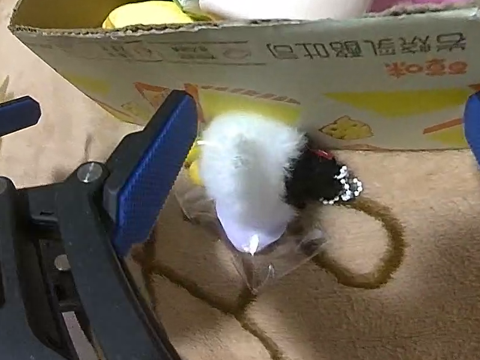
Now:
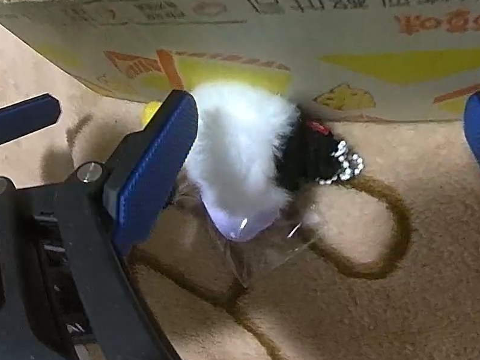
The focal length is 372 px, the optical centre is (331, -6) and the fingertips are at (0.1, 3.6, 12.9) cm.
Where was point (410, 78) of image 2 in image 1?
[400, 112]
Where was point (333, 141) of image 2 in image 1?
[335, 166]
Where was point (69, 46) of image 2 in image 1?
[101, 76]
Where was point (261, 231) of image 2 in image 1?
[269, 245]
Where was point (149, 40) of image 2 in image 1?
[178, 75]
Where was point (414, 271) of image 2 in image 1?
[406, 282]
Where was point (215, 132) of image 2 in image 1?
[233, 156]
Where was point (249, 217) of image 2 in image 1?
[259, 231]
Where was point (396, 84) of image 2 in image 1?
[389, 117]
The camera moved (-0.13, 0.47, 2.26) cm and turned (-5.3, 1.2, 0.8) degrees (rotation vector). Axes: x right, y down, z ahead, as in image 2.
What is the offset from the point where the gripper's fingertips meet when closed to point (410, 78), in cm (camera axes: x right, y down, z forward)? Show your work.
Same point in image 1: (400, 112)
Lens distortion: too large to triangulate
Depth ≈ 11.3 cm
Right of the camera = (x − centre x) × depth ÷ focal length = (410 − 331) × 11.3 ÷ 372 = 2.4 cm
Down from the camera = (y − centre y) × depth ÷ focal length = (78 − (-6)) × 11.3 ÷ 372 = 2.6 cm
Offset = (right, down, depth) − fingertips = (2.4, 2.6, 11.3) − (0.1, 3.6, 12.9) = (2.3, -1.0, -1.6) cm
Is that point where the fingertips would close? maybe
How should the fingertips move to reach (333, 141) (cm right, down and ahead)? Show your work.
Same point in image 1: (335, 166)
Lens distortion: too large to triangulate
Depth ≈ 14.1 cm
Right of the camera ≈ 0.1 cm
Down from the camera ≈ 5.9 cm
Offset = (right, down, depth) − fingertips = (0.1, 5.9, 14.1) − (0.1, 3.6, 12.9) = (0.0, 2.3, 1.2) cm
Is that point where the fingertips would close? no
